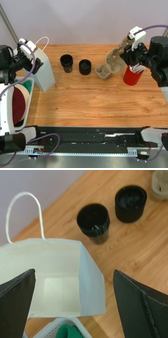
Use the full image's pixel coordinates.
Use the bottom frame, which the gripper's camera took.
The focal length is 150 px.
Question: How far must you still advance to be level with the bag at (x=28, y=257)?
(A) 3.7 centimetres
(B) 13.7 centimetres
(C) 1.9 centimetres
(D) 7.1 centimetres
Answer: (B) 13.7 centimetres

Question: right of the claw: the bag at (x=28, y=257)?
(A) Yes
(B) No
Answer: (B) No

